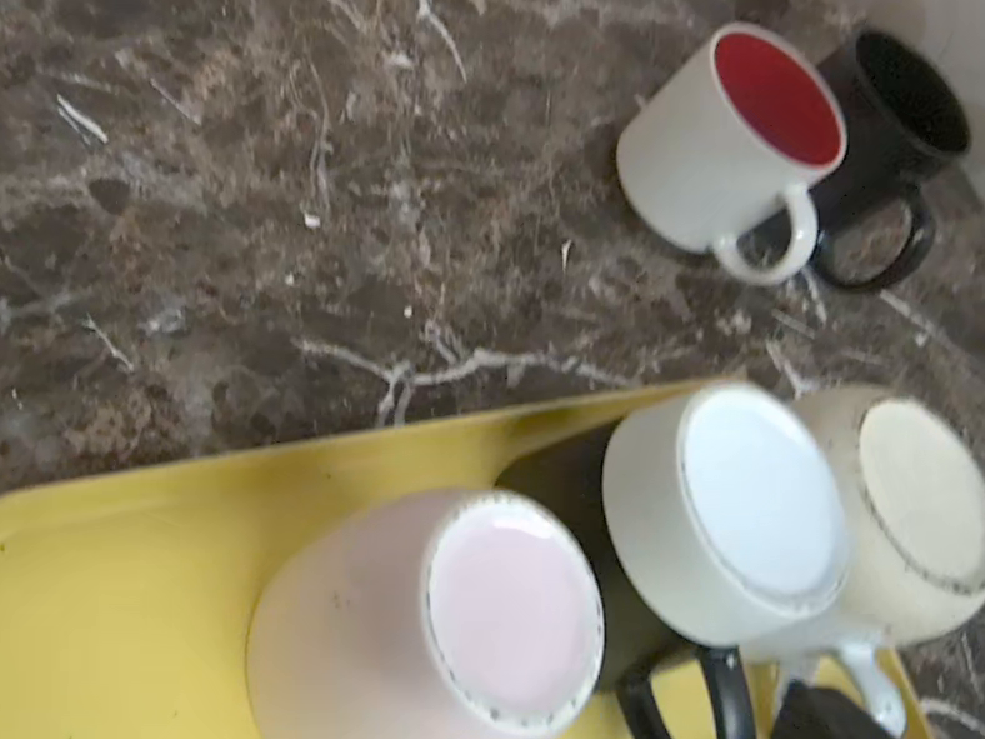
### Sliding the cream mug at (425,643) straight sideways in the image until it meets the red-lined mug at (725,153), which direction would it travel: right or left?
Right

### To reach the black mug at (559,475) starting at the red-lined mug at (725,153), which would be the wrong way to move in the image, right or left?
Right

